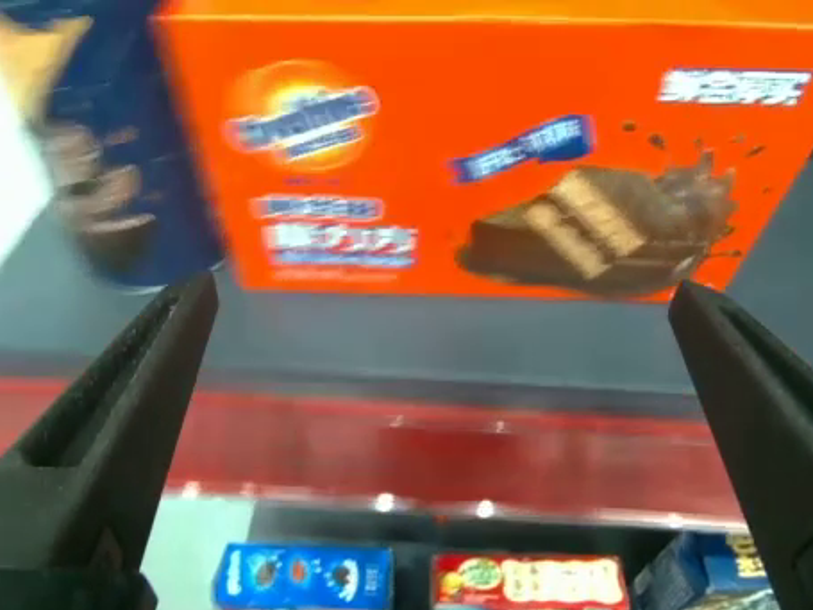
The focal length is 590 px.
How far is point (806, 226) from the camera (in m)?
0.245
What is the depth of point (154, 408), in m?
0.099
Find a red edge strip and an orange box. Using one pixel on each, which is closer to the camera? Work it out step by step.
Red edge strip: pixel (267, 446), depth: about 20.5 cm
Orange box: pixel (517, 149), depth: about 17.2 cm
Comparison: 17.2 < 20.5
Closer: orange box
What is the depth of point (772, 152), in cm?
16.7
